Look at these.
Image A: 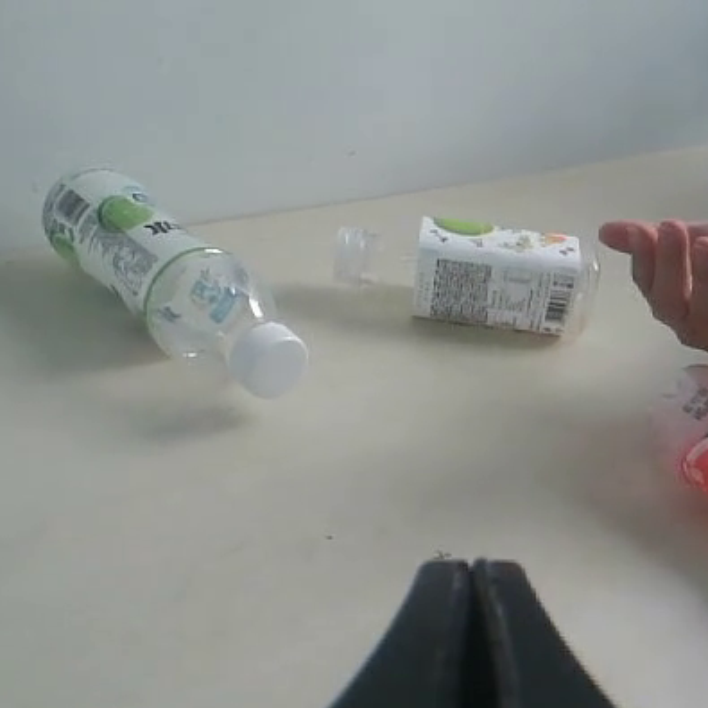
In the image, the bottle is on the left.
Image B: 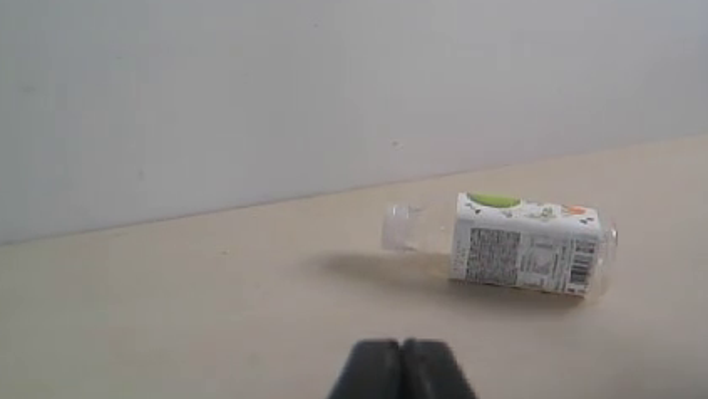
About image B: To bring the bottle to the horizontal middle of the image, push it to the left.
